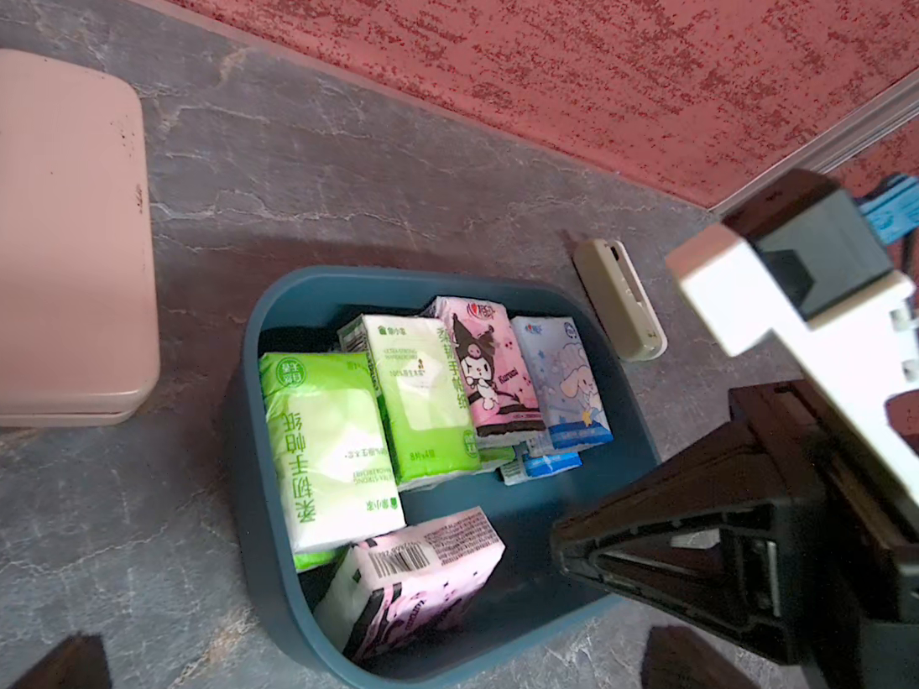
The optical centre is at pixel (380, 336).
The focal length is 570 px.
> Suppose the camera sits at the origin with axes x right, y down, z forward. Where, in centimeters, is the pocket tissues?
1.9, 2.5, 25.8
